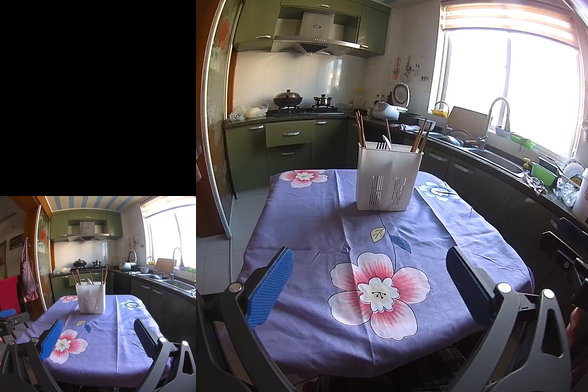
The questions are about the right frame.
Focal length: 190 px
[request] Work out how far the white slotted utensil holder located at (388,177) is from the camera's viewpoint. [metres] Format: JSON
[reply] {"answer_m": 0.418}
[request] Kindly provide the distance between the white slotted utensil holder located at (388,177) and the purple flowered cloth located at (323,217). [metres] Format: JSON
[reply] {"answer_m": 0.173}
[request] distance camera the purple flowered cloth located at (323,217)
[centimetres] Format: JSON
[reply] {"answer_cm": 41.5}
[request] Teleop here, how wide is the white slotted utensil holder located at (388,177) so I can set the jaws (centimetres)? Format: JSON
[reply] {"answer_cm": 13.9}
